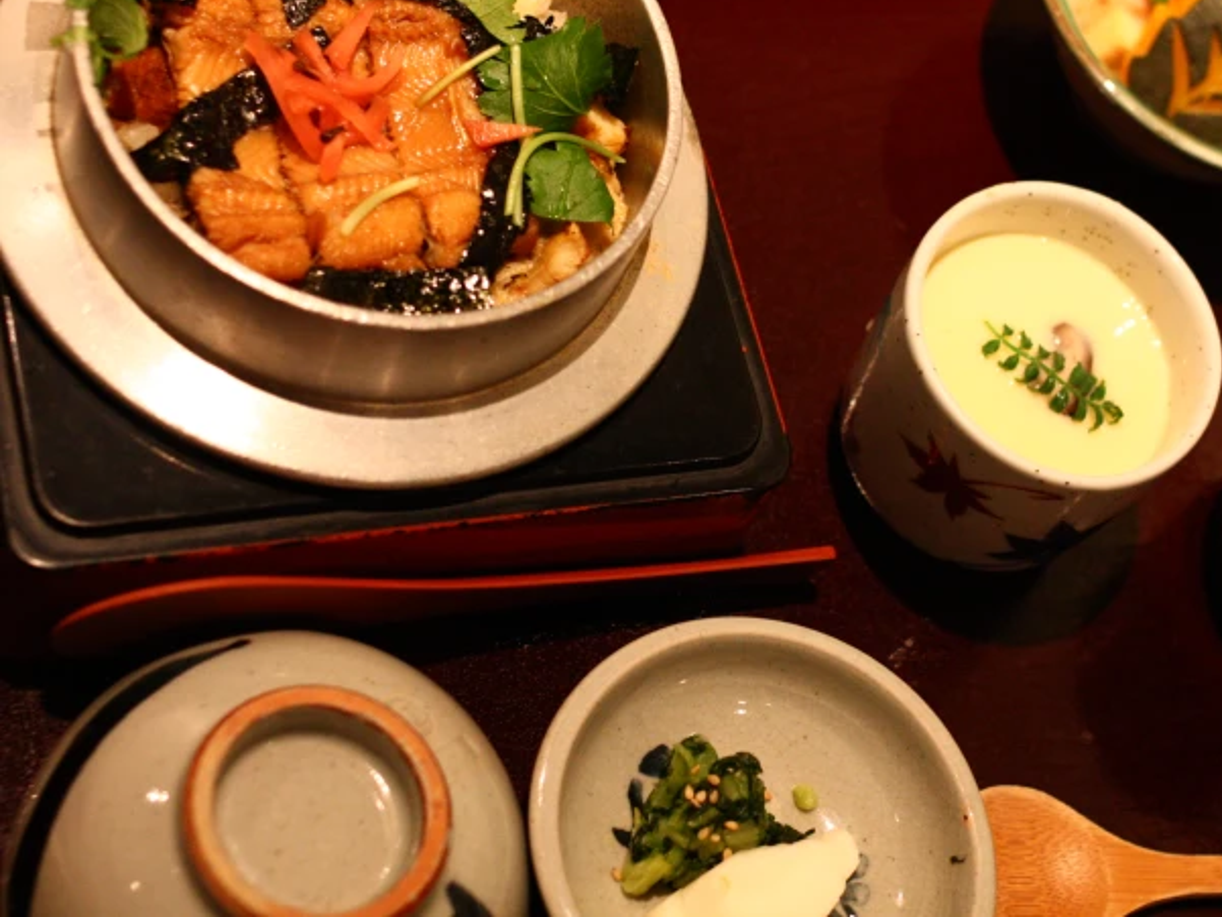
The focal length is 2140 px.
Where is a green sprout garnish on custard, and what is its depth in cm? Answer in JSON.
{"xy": [1052, 377], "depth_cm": 54.5}
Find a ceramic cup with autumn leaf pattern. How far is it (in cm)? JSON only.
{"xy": [974, 460], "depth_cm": 52.0}
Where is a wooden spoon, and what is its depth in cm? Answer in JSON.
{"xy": [1147, 877], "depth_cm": 53.9}
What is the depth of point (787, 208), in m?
0.61
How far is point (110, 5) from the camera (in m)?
0.46
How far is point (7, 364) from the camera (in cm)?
46.3
